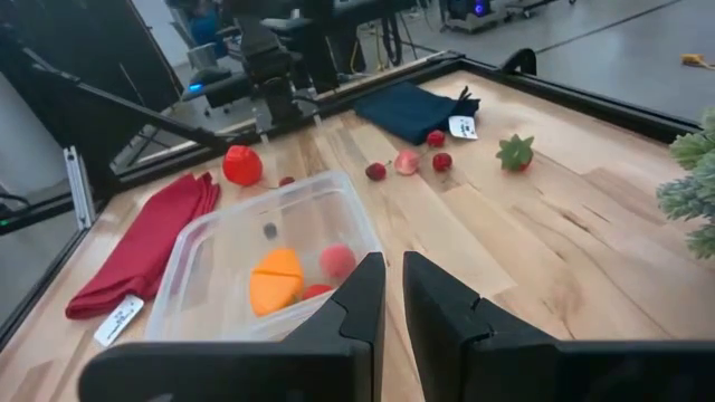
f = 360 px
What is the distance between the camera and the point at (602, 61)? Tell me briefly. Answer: Approximately 259.3 cm.
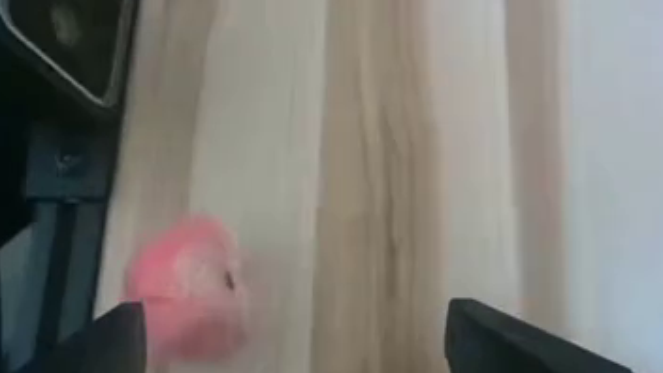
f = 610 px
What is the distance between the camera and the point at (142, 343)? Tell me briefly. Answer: Approximately 9.6 cm.
